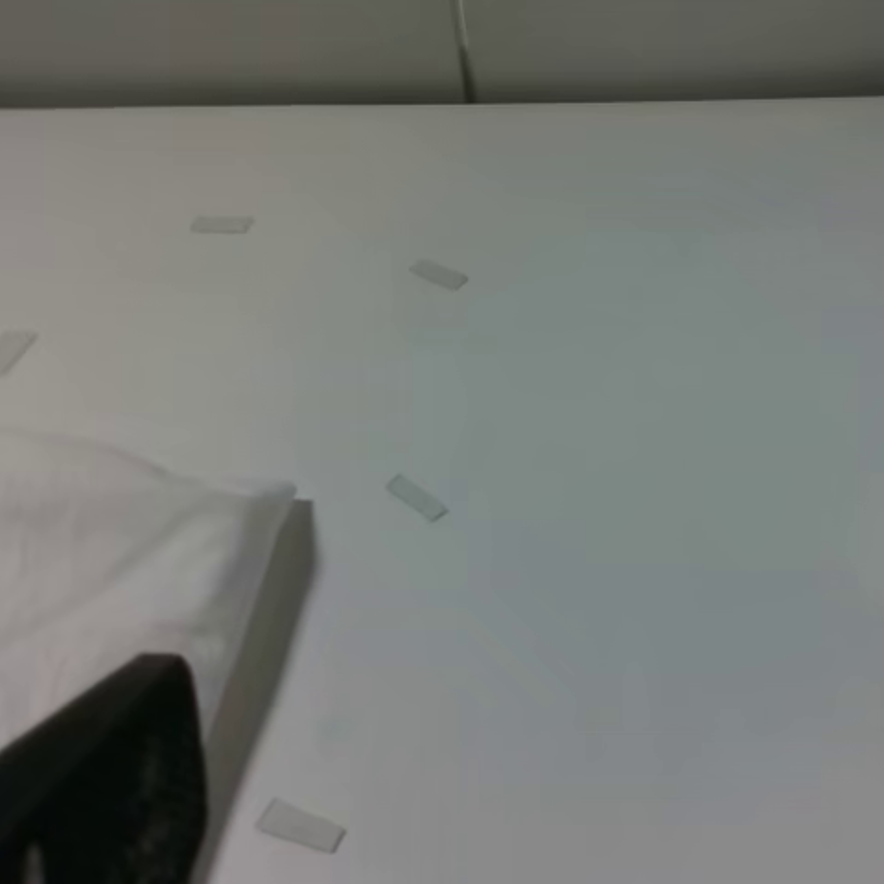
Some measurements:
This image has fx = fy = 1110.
From the fingertips, the distance to the white fabric at x=126, y=557 comes to 319 mm.
